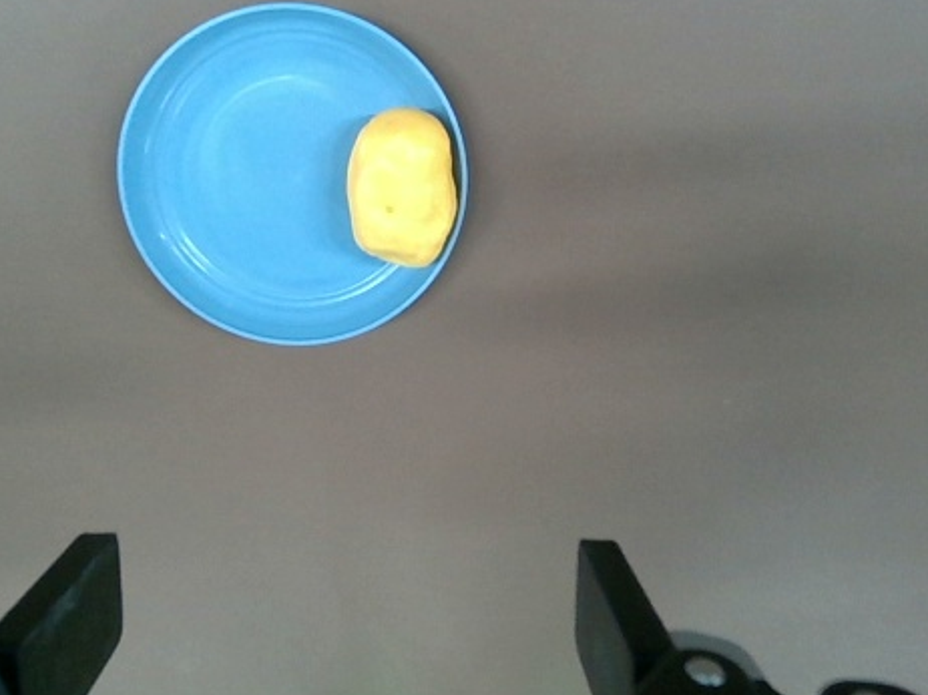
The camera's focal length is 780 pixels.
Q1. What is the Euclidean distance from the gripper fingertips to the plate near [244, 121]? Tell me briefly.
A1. roughly 0.336 m

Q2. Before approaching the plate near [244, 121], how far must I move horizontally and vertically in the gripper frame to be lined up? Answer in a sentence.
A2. It's 0.081 m to the left and 0.112 m up.

